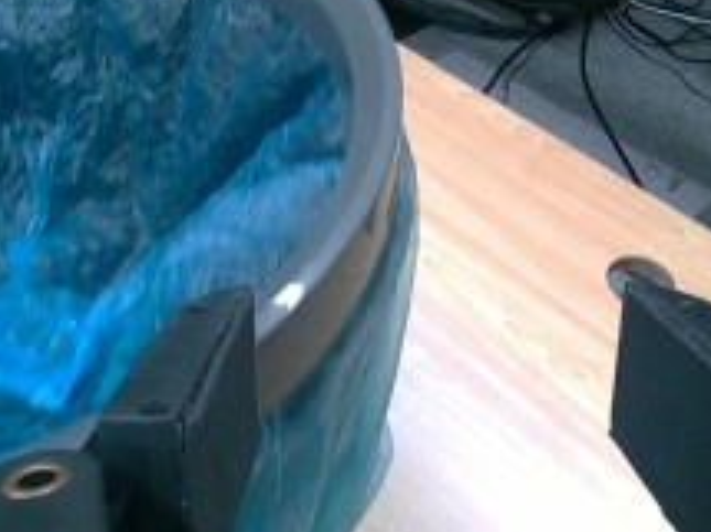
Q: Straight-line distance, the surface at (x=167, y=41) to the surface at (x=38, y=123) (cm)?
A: Roughly 6.0 cm.
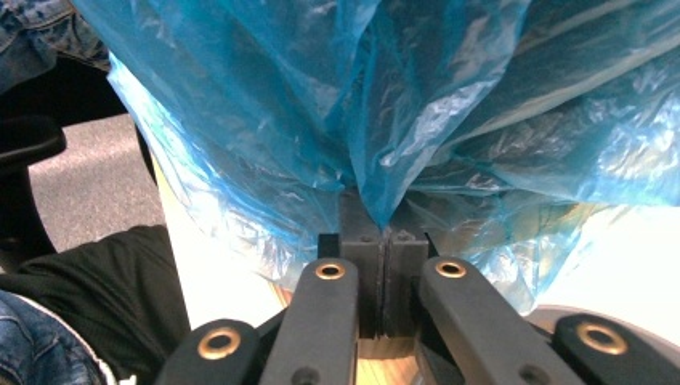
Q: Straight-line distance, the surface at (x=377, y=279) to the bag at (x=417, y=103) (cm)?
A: Roughly 5.4 cm.
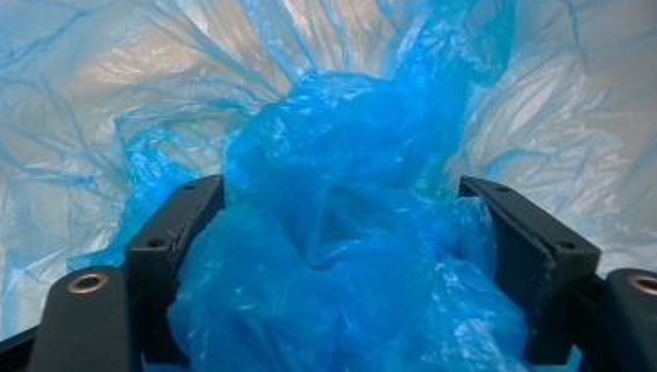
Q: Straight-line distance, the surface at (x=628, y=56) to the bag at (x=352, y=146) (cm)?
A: Roughly 12.8 cm.
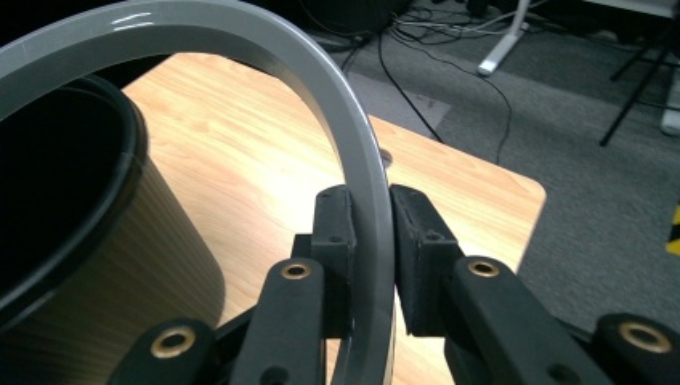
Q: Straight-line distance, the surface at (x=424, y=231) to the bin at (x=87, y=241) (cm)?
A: Roughly 20.6 cm.
